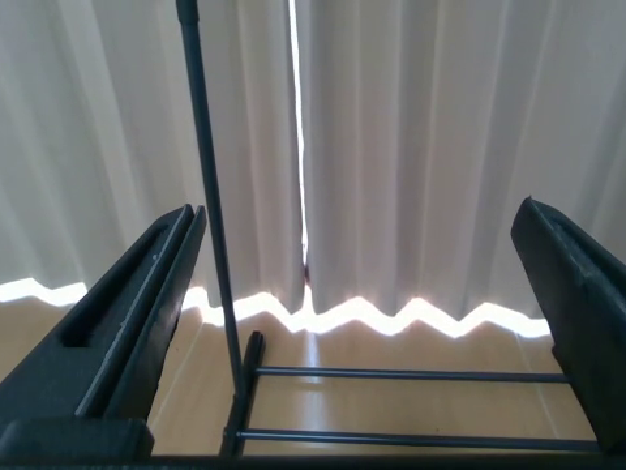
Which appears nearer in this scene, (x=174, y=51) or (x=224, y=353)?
(x=174, y=51)

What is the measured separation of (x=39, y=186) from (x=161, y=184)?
32.6 centimetres

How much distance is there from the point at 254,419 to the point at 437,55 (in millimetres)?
810

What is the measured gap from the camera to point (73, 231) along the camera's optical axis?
1135 millimetres

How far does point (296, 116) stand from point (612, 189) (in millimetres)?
681

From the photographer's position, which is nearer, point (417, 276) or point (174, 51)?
point (174, 51)

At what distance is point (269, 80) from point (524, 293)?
31.19 inches

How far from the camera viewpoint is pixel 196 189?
101.2cm

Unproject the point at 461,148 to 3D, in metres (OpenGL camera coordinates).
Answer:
(0.308, 0.182, -0.877)

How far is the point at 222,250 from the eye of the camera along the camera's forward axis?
773 mm

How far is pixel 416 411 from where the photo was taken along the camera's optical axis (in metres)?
0.898

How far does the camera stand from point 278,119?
2.954 ft

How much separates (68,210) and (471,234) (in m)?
1.002

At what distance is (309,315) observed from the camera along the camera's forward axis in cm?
111.8

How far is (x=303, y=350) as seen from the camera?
1.038 m

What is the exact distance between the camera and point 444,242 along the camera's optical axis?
0.997 metres

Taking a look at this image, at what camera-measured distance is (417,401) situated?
3.015ft

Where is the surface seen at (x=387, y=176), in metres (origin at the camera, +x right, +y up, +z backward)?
(0.163, 0.128, -0.926)

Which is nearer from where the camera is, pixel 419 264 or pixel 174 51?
pixel 174 51

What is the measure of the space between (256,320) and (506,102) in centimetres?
77.0

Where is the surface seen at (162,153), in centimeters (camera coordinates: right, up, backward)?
(-34.5, 18.7, -98.0)
